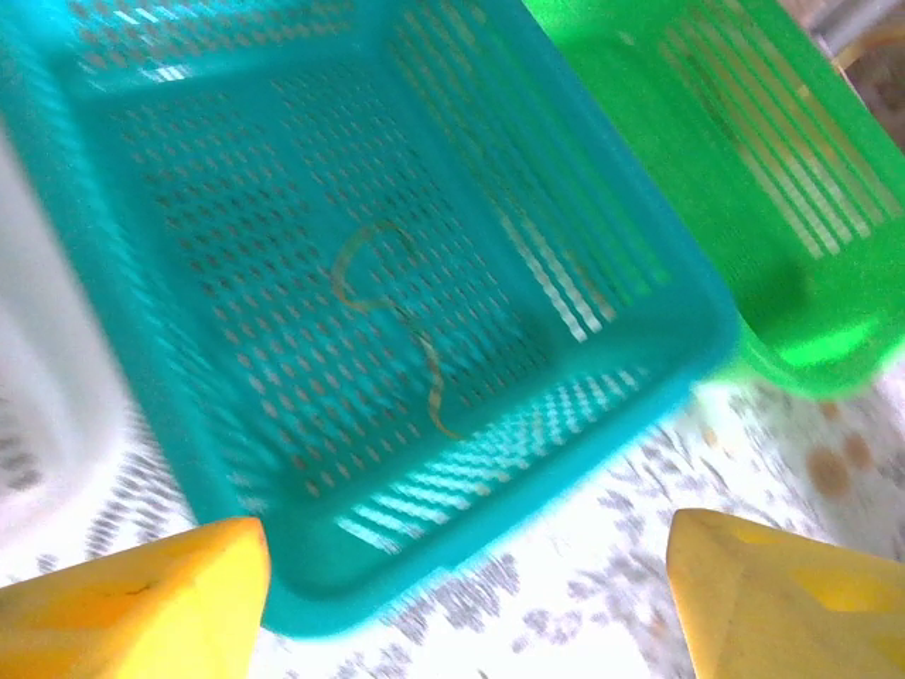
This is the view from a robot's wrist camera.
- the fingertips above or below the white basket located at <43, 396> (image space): Below.
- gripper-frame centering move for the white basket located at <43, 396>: Left by 19 centimetres, then down by 6 centimetres.
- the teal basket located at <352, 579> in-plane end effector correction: Left by 4 centimetres, then down by 8 centimetres.
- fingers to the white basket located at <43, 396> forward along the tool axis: 15 centimetres.
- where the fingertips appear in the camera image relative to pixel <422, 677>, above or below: Above.
